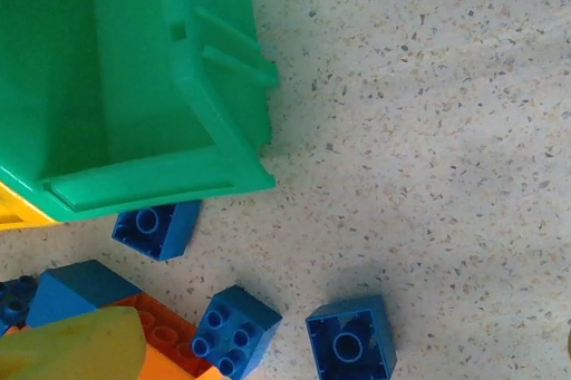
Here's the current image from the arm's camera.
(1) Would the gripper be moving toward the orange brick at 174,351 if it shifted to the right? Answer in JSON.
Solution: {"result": false}
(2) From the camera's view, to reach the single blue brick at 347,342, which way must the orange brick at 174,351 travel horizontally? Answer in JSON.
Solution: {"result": "right"}
